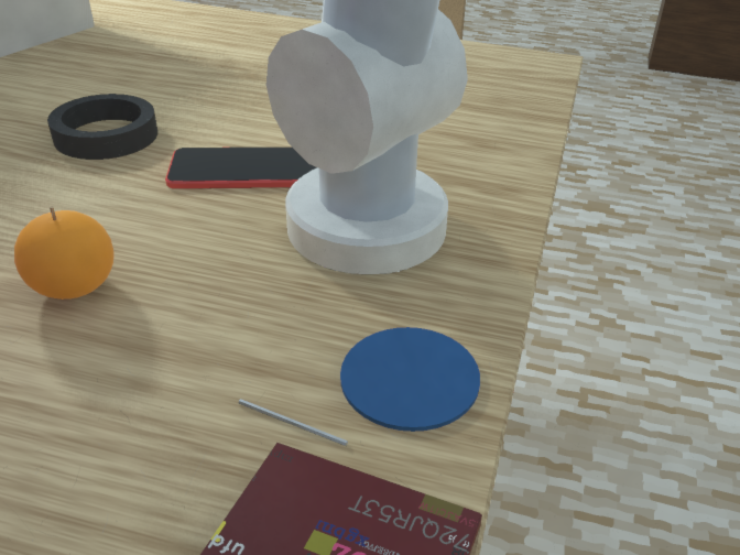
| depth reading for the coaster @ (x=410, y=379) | 19.6 inches |
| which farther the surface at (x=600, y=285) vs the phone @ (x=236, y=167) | the surface at (x=600, y=285) |
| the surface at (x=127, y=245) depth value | 24.6 inches |
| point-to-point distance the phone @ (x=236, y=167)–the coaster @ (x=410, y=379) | 12.5 inches |
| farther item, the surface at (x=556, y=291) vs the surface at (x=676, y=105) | the surface at (x=676, y=105) |
